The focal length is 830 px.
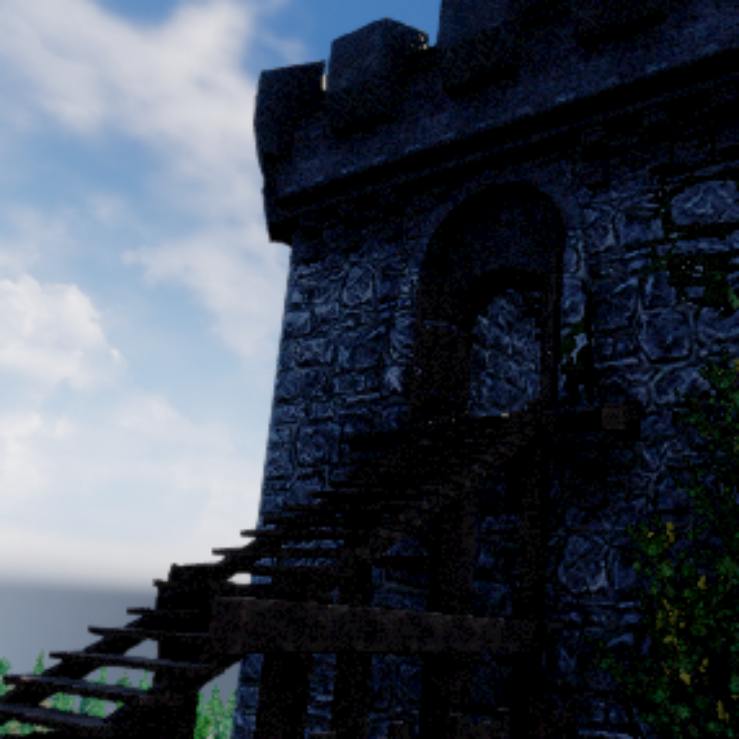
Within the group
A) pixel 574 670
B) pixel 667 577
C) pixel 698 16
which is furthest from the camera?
pixel 698 16

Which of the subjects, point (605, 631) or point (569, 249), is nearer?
point (605, 631)

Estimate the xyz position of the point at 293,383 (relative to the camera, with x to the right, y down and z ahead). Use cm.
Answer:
(-132, 29, 1570)

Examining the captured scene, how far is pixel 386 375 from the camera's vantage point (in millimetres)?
13930

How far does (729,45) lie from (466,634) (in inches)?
337

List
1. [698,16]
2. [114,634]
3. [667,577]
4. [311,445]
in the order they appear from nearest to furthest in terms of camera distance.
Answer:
[114,634] → [667,577] → [698,16] → [311,445]

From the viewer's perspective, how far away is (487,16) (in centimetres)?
1357

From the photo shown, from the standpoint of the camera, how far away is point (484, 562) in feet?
38.9

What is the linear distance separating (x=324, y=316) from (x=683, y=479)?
7668mm

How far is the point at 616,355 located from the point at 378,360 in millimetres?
4497

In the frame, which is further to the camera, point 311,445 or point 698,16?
point 311,445

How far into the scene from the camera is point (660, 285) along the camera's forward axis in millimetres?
11210

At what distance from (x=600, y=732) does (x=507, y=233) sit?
7991 millimetres

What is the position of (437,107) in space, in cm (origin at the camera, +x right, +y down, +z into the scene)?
(126, -449, 1451)

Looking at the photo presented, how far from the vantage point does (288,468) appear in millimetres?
15154

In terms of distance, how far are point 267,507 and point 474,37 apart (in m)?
8.78

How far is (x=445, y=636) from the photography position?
27.1 feet

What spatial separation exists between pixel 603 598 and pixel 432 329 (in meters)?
5.36

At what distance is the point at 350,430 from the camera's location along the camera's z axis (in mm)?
14407

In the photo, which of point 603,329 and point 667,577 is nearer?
point 667,577

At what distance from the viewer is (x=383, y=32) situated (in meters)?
15.2

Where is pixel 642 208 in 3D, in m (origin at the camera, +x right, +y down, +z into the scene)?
(4.01, -2.35, 11.77)

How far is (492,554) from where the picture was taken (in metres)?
11.8
